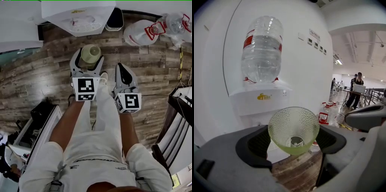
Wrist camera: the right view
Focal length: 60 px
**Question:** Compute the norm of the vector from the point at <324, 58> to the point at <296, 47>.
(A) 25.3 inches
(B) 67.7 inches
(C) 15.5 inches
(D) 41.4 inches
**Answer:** (A)

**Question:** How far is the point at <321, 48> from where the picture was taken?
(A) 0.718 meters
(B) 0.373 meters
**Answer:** (A)

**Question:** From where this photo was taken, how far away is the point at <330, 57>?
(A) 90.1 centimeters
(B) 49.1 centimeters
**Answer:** (A)

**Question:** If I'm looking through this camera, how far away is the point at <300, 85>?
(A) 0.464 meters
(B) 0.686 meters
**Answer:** (B)

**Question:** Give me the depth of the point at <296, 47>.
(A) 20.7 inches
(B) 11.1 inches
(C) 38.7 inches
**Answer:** (A)

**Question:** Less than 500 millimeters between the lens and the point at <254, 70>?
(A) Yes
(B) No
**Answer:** (A)

